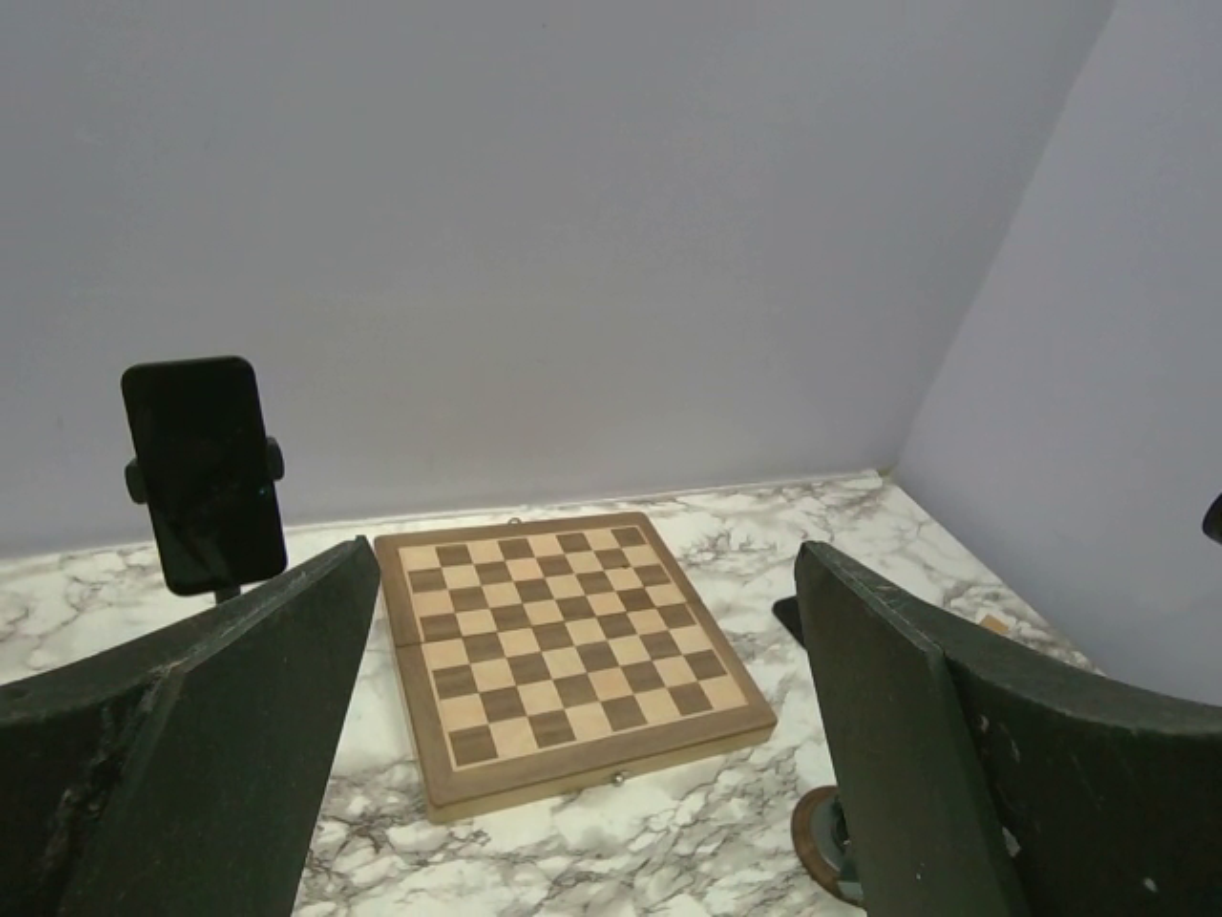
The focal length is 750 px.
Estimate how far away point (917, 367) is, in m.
0.986
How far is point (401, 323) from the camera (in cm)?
67.0
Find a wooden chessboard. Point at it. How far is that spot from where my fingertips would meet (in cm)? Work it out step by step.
Where the fingertips would meet: at (584, 562), depth ≈ 14.9 cm
Wooden chessboard: at (566, 663), depth ≈ 62.9 cm
Ahead = object depth - fingertip depth = 62.9 - 14.9 = 48.0 cm
Right of the fingertips ≈ -3.6 cm
Down from the fingertips ≈ 14.6 cm
Straight-line distance = sqrt(ahead^2 + right^2 + down^2) = sqrt(48.0^2 + (-3.6)^2 + 14.6^2) = 50.3 cm
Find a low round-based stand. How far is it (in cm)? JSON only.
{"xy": [816, 826], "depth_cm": 56.3}
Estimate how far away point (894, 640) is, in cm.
9.8
